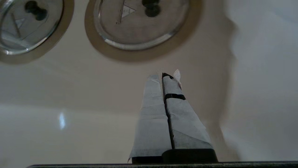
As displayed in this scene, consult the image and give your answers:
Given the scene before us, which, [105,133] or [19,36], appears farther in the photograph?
[19,36]

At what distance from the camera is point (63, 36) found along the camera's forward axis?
0.441 m

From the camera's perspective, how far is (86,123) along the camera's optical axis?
1.125 feet

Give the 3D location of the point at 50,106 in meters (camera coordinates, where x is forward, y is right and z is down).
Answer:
(0.381, -0.256, 0.056)

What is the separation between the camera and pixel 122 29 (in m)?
0.386

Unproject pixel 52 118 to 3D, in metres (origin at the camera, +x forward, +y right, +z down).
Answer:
(0.369, -0.241, 0.085)

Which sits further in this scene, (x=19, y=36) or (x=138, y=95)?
(x=19, y=36)

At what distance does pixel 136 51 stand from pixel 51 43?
26.9 centimetres

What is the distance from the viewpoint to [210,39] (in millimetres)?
335

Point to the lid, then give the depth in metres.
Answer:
(139, 30), 0.376 metres

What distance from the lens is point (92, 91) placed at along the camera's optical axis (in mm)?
366

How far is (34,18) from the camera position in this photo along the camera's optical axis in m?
0.473

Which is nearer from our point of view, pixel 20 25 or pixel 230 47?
pixel 230 47

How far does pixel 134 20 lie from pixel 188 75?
0.200m

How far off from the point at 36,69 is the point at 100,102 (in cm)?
23.7

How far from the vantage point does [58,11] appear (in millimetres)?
464

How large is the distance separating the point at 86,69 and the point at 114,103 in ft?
0.413

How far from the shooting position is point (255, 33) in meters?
0.313
